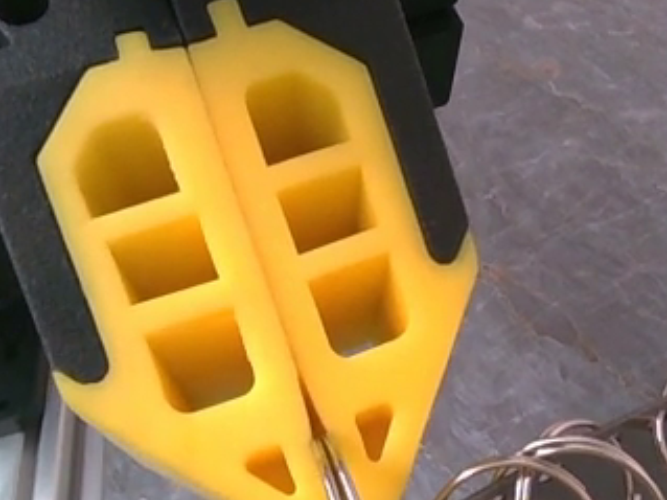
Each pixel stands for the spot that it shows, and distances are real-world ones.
Between the spot at pixel (70,47) and the spot at pixel (494,233), what's the distance?
Answer:
Around 326 mm.
Between the spot at pixel (193,13) and the spot at pixel (362,166), what's the distance?
Answer:
Around 27 mm.
Between the spot at pixel (636,222) and the spot at pixel (228,141), what's the distance?
Answer:
Around 330 mm.
In this picture, how far from the camera is the spot at pixel (193,13)?
Answer:
Around 100 mm.
